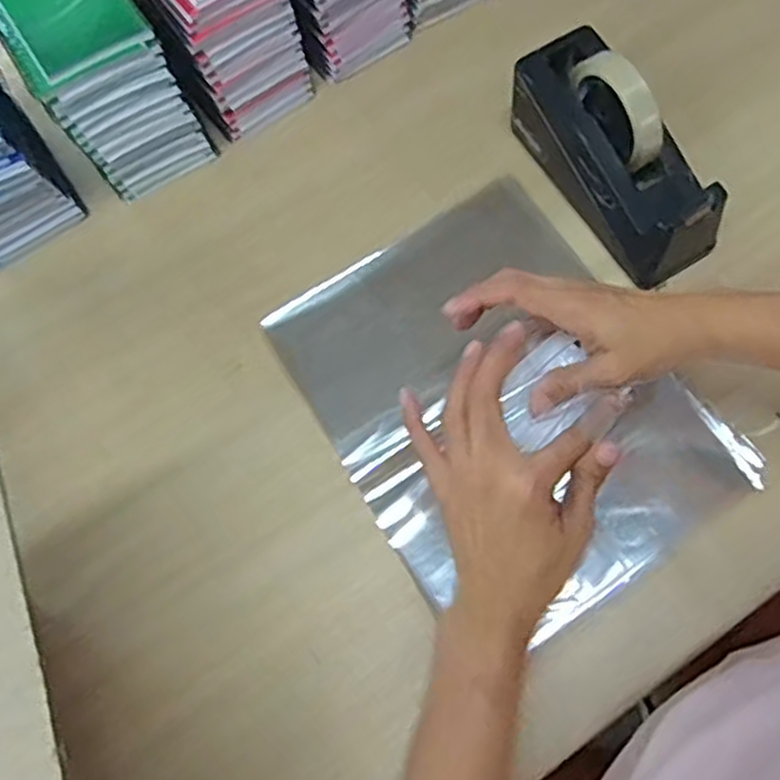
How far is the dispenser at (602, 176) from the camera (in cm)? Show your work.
Edge pixels: (534, 50), (698, 262)
Physical size ≈ 21.7 cm
Size in the image = √((698 − 534)² + (262 − 50)²) = 268 px
Focal length ≈ 750 px
Depth = focal length × physical size / size in the image = 750 × 21.7 / 268 = 60.7 cm
